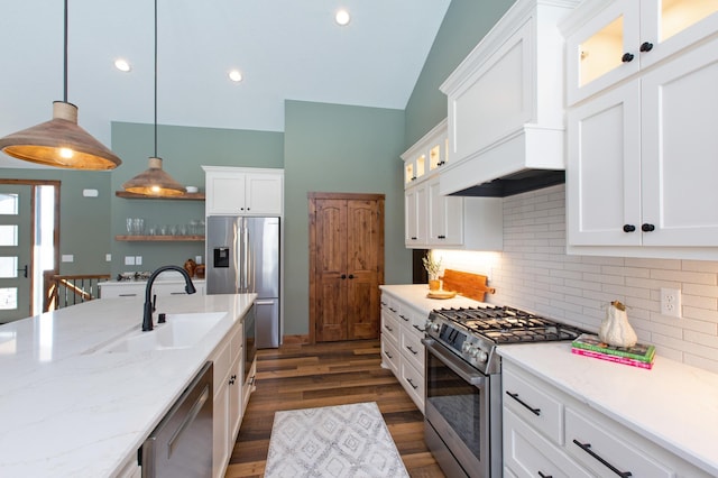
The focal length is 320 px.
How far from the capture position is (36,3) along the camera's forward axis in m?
3.15

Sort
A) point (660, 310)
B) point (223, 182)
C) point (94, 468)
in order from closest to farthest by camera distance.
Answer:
point (94, 468)
point (660, 310)
point (223, 182)

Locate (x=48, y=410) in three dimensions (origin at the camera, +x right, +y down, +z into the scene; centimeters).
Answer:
(-88, 48, 90)

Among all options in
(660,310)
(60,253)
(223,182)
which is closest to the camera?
(660,310)

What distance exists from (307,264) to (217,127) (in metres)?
2.53

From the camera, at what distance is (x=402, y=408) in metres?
2.67

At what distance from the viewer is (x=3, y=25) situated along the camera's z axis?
10.8 ft

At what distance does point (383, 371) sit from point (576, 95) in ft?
9.67

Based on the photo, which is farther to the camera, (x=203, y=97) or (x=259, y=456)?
(x=203, y=97)

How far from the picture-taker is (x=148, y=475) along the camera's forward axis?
0.89 meters

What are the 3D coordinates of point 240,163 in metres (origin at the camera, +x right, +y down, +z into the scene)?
(-1.83, -1.17, 4.93)

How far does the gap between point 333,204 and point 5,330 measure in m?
3.32

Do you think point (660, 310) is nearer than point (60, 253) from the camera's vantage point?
Yes

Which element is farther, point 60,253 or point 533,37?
point 60,253

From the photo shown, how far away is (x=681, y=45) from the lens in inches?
40.3

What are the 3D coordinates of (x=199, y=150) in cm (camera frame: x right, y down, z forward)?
(-241, -133, 481)

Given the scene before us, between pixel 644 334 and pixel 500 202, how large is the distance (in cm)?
129

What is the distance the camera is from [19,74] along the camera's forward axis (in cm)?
378

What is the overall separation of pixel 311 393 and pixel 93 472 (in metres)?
2.47

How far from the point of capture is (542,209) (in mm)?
2115

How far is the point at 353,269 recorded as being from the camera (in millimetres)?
4516

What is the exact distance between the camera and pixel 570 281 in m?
1.91

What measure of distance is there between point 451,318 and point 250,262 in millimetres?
2868
